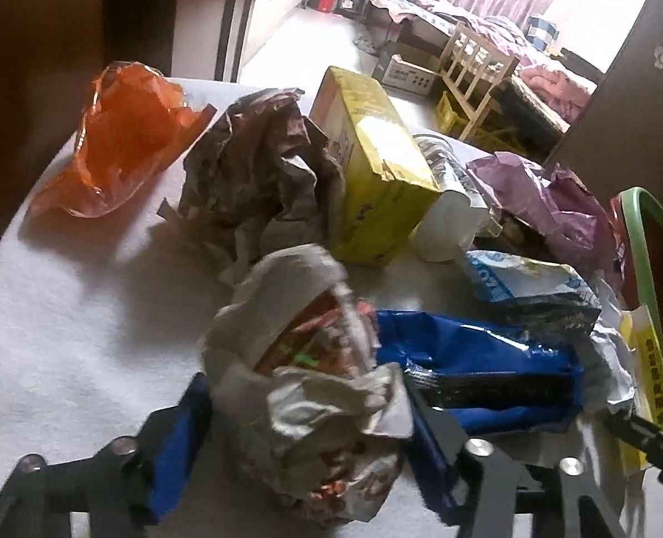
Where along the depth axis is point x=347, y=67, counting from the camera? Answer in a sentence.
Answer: Point x=347, y=67 sits about 165.5 cm away.
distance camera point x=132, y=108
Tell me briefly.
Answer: Estimated at 13.1 cm.
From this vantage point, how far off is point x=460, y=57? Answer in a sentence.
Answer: I'd estimate 134.7 cm.
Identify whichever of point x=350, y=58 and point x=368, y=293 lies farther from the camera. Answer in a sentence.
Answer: That's point x=350, y=58.
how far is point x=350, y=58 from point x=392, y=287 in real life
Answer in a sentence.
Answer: The distance is about 208.4 cm.
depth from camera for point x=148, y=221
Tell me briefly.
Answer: Close to 14.6 cm.
